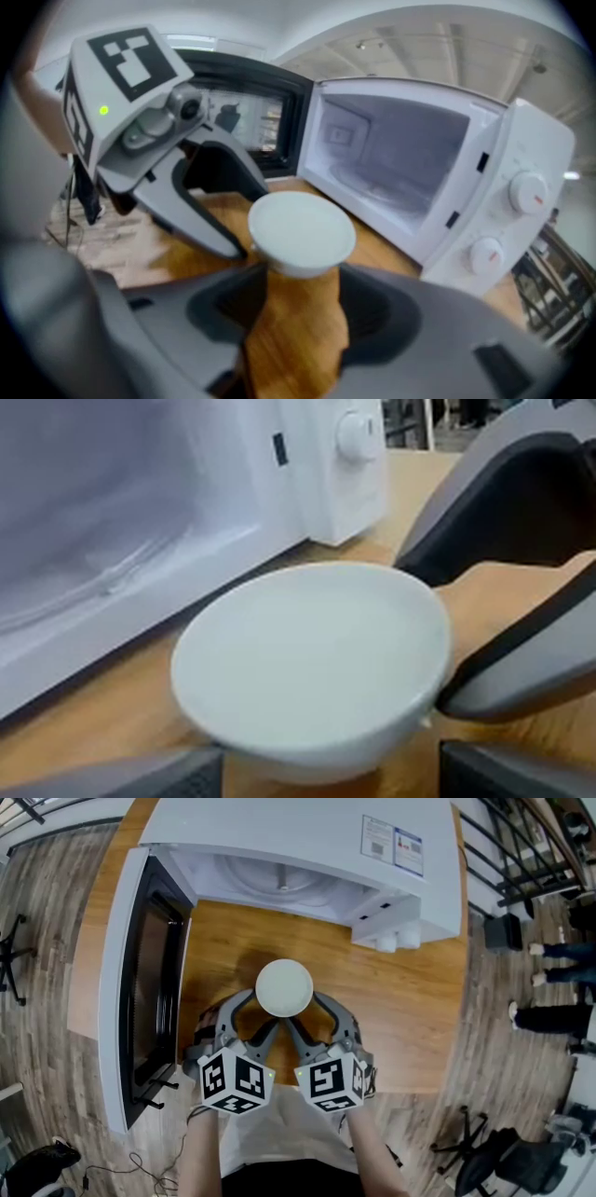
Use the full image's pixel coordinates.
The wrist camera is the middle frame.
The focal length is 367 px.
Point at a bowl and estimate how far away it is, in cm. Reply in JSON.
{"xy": [308, 666], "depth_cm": 10.5}
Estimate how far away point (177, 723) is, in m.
0.188
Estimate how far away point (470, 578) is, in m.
0.265
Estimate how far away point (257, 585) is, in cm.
13.4
